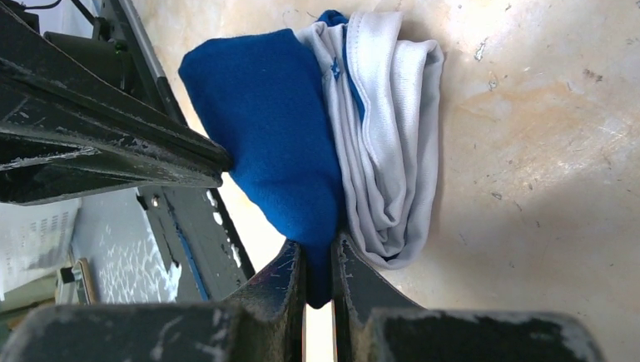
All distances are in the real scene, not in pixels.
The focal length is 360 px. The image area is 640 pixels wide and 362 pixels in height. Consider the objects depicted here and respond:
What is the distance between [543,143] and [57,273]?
787mm

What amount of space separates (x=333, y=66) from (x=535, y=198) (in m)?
0.08

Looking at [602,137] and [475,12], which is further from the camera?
[475,12]

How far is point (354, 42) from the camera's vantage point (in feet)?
0.41

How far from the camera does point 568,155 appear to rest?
9.9cm

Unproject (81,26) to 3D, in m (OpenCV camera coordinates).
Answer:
(-0.304, -0.197, 0.465)

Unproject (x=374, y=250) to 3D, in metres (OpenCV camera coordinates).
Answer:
(0.020, 0.026, 0.134)

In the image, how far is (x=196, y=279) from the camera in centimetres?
28.3

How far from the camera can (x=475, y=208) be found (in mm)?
121

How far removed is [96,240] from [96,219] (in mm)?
35

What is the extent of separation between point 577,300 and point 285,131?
10.4 centimetres

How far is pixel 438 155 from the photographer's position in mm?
129

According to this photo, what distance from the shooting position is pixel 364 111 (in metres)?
0.13

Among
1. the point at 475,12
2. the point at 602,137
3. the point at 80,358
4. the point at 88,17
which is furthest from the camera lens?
the point at 88,17

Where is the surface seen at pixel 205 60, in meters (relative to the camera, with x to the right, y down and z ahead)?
(-0.040, -0.042, 0.127)

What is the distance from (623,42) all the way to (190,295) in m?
0.30

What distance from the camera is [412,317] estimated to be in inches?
1.28

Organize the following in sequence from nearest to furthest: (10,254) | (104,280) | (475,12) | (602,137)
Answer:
(602,137) < (475,12) < (104,280) < (10,254)

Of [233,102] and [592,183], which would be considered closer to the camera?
[592,183]

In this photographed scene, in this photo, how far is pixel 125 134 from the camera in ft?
0.34

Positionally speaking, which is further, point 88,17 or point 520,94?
point 88,17

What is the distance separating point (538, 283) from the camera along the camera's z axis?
108mm

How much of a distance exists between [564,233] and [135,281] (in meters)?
0.42
